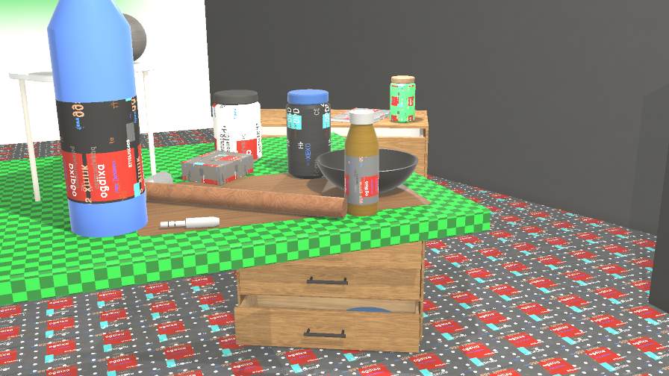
### From the camera's point of view, is the bottle seen at (361, 165) more than 130 centimetres away?
no

### I'd like the distance from the camera to the point at (446, 298).
241.2 centimetres

### Distance of the plug seen at (193, 222) from the lens?
80.7 centimetres

### What depth would a depth sensor at the camera report for the point at (513, 315)?
227.5 centimetres

